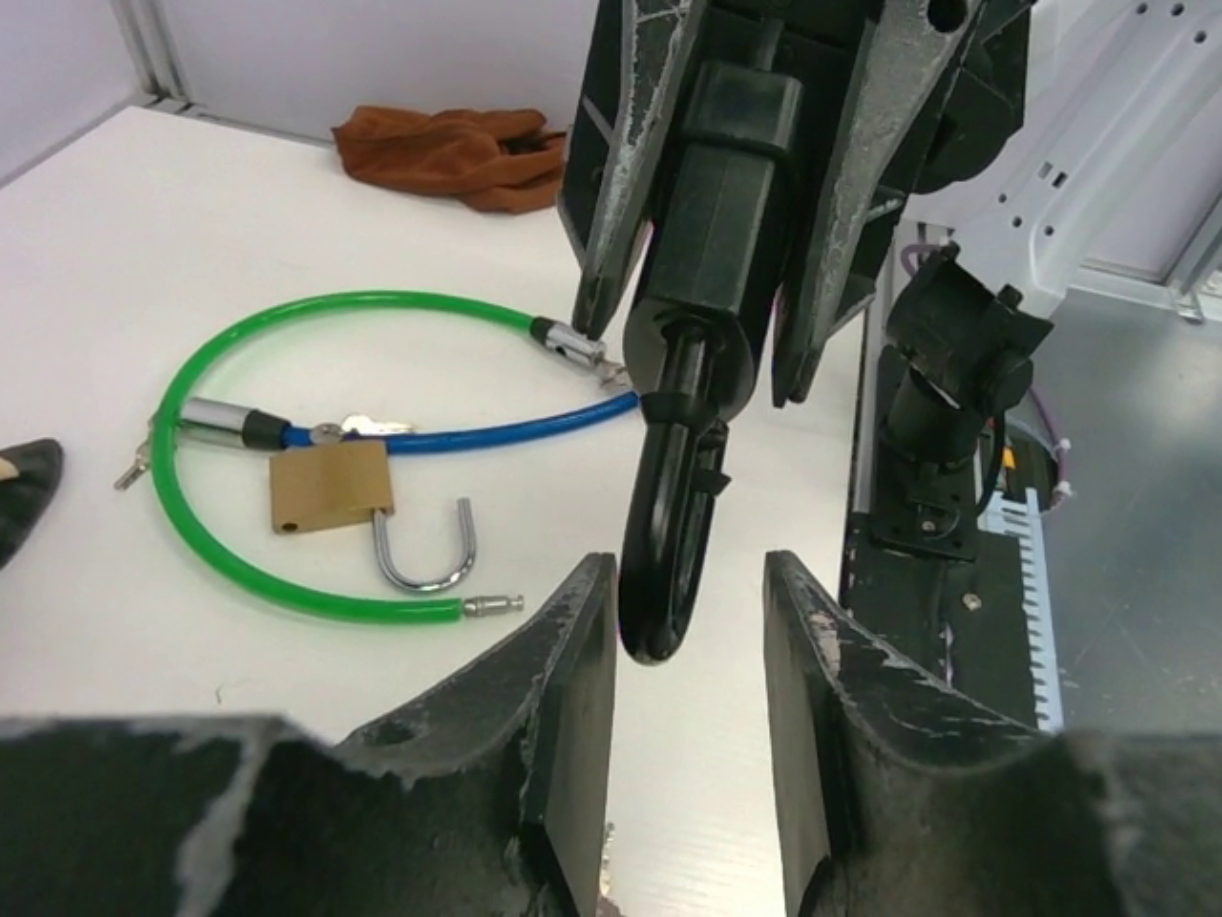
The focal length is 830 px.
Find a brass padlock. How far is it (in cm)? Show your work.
Pixel: (327, 478)
Opposite edges: (272, 494), (389, 477)
Apparent span = sqrt((389 - 272)**2 + (494 - 477)**2) = 118 px
Real span ~ 6.6 cm
Distance from the camera = focal length * real span / apparent span = 830 * 6.6 / 118 = 46.4 cm
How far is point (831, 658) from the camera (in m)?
0.093
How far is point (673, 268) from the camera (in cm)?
13.3
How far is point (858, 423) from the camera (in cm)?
60.8
